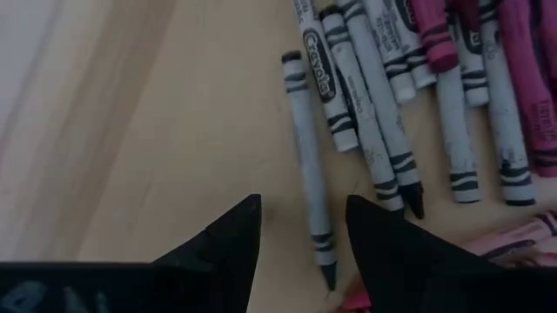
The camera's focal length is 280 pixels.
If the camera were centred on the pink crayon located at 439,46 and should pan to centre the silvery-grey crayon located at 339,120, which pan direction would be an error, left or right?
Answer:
right
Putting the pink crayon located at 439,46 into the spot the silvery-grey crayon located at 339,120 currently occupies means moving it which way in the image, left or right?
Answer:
left
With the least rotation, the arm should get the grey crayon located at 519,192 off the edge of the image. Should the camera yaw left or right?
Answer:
left
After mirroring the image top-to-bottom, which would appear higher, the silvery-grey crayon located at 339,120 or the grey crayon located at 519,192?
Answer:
the grey crayon
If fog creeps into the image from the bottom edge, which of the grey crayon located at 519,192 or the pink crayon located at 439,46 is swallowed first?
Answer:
the grey crayon
